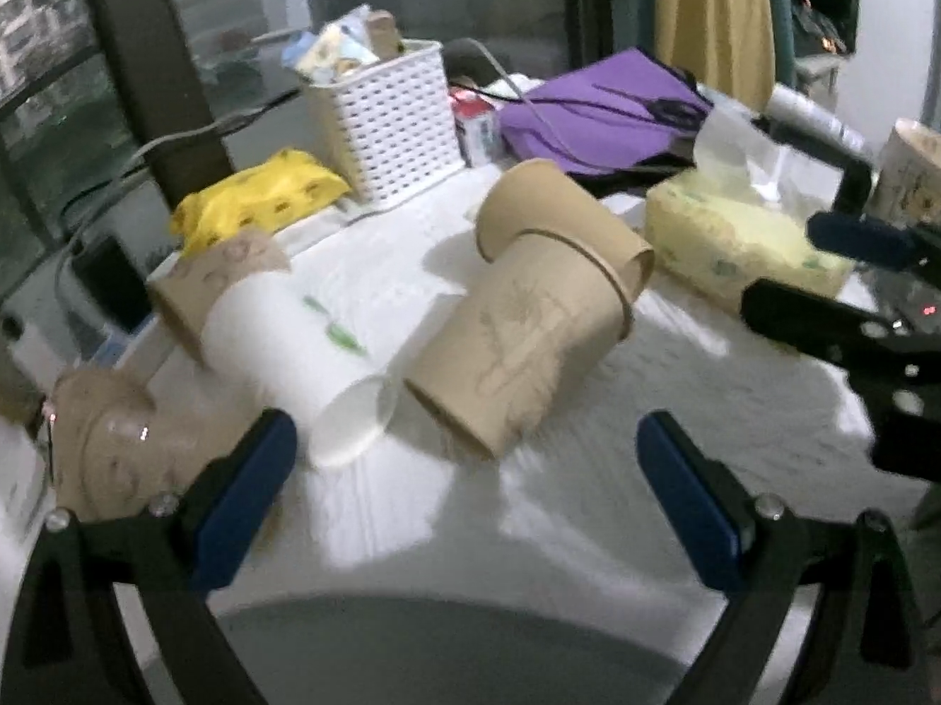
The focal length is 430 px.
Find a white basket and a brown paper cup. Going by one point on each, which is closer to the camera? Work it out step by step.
White basket: at (385, 121), depth ≈ 30.4 cm
Brown paper cup: at (534, 195), depth ≈ 21.1 cm
Compare the depths: 21.1 < 30.4
Closer: brown paper cup
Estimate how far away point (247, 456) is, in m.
0.086
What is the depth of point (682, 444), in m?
0.090
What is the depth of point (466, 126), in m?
0.342
